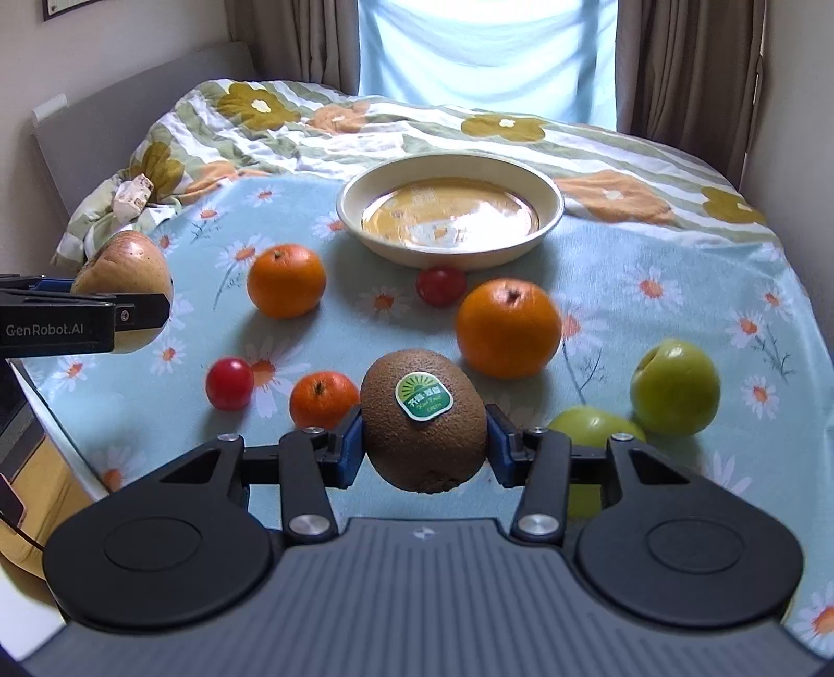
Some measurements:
> Between the apple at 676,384 and the cherry tomato at 230,379, which is tinier in actual size?
cherry tomato
> Looking through the camera, how would the kiwi at 424,456 have to move, left/right, up/down and forward/back, to end up at the cherry tomato at 230,379? I need it in cm. Use signs: + is right and up and forward.
(-11.3, +0.7, +9.2)
> The kiwi doesn't move. Which way, right or left, does the apple need to travel in the image to reach it?
left
> Do you think the kiwi is narrow enough for the gripper fingers if they open to 7.4 cm?
yep
